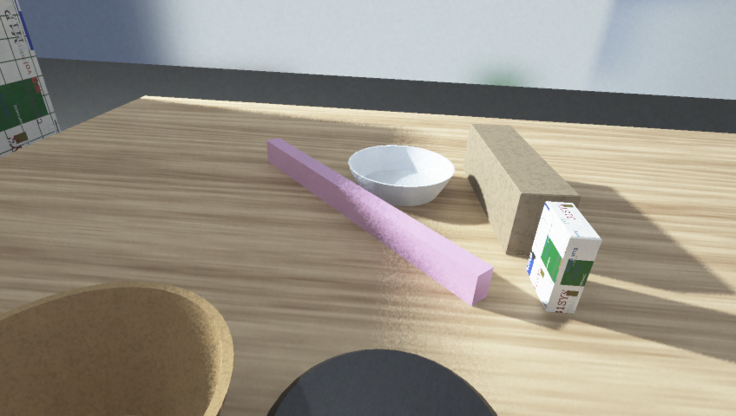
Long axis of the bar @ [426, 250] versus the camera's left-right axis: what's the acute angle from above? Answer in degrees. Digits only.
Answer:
52
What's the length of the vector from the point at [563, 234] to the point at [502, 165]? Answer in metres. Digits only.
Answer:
0.096
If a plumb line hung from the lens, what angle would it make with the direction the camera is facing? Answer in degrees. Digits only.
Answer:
61
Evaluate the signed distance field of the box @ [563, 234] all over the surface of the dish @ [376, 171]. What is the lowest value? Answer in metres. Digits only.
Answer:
0.094
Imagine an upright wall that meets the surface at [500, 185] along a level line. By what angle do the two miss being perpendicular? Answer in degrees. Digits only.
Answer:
90
